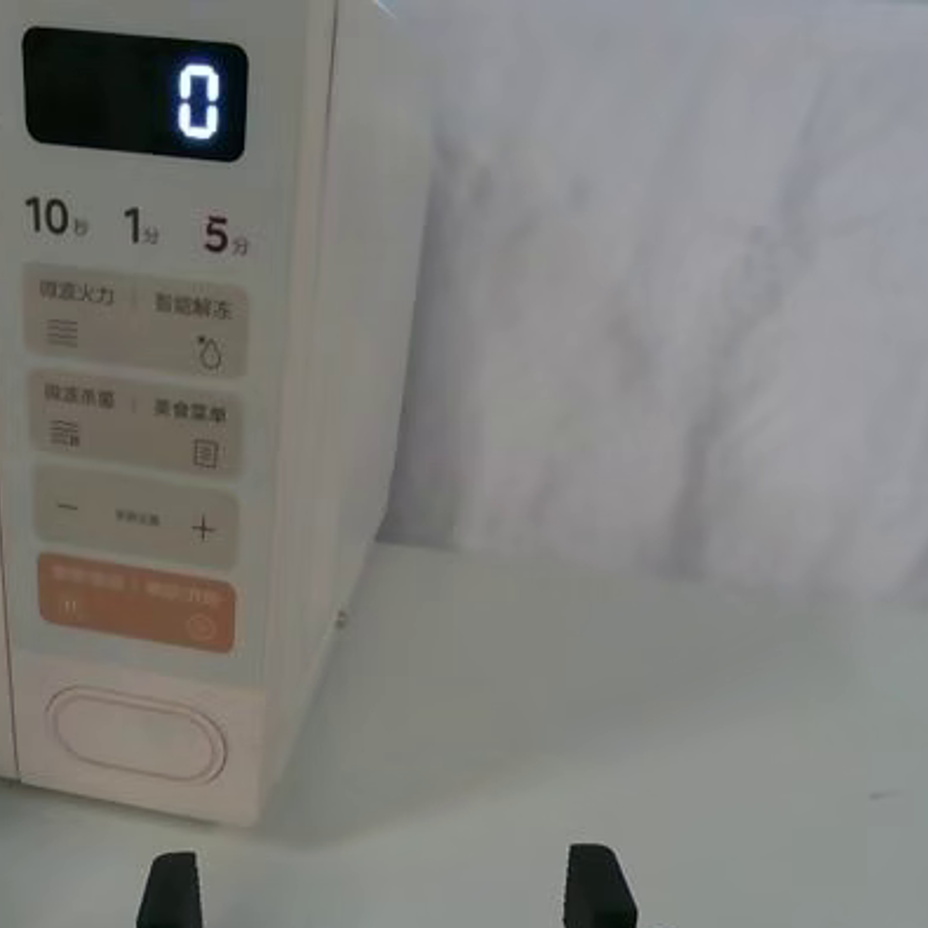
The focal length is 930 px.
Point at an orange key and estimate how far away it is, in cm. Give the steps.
Location: (135, 607)
Edges: (39, 585), (234, 619)
Apparent size = sqrt((234 - 39)**2 + (619 - 585)**2) = 198 px
Real size ~ 5.7 cm
Distance from the camera = focal length * real size / apparent size = 930 * 5.7 / 198 = 26.8 cm
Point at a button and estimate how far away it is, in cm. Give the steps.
Location: (135, 736)
Edges: (50, 718), (225, 753)
Apparent size = sqrt((225 - 50)**2 + (753 - 718)**2) = 178 px
Real size ~ 5.6 cm
Distance from the camera = focal length * real size / apparent size = 930 * 5.6 / 178 = 29.3 cm
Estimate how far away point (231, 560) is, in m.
0.250
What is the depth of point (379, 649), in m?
0.422
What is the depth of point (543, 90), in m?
0.501
